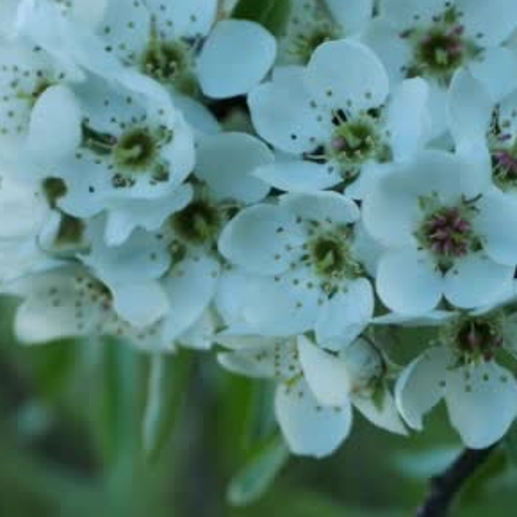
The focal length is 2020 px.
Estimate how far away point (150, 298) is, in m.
0.296
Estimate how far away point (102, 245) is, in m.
0.291
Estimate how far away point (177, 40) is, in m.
0.302
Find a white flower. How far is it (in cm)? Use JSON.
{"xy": [182, 241], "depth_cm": 29.6}
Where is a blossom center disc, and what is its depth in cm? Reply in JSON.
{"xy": [332, 257], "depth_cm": 28.8}
